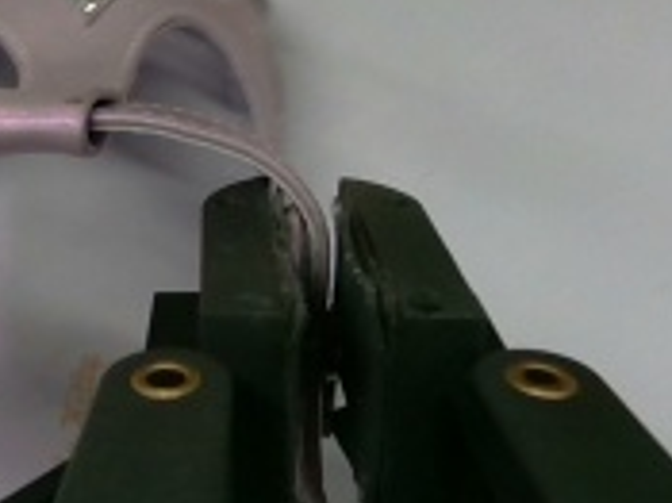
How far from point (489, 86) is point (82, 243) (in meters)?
0.096

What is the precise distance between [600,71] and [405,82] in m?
0.045

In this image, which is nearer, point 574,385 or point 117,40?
point 574,385

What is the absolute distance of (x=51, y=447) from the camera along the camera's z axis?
13.8cm

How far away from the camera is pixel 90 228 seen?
0.547 feet

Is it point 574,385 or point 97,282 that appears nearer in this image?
point 574,385

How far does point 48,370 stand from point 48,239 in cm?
2.9

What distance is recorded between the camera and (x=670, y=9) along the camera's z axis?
0.677 ft

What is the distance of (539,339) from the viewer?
163mm

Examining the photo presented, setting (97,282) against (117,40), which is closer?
(117,40)

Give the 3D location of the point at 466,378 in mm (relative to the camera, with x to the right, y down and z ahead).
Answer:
(11, 11, 75)

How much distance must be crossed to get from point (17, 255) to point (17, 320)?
1.4 centimetres

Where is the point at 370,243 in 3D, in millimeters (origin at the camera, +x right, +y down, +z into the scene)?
(3, -1, 89)

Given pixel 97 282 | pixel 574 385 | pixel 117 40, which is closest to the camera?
pixel 574 385

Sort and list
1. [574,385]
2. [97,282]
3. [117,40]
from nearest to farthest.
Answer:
[574,385]
[117,40]
[97,282]

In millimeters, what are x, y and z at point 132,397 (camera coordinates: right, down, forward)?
(-17, 12, 68)

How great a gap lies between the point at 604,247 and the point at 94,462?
0.439 ft

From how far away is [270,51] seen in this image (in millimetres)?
187

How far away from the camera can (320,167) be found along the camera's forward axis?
178 mm

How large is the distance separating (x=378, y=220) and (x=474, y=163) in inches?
3.60

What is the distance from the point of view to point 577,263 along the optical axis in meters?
0.172

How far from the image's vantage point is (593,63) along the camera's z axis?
0.197 meters

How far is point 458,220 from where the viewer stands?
174 millimetres
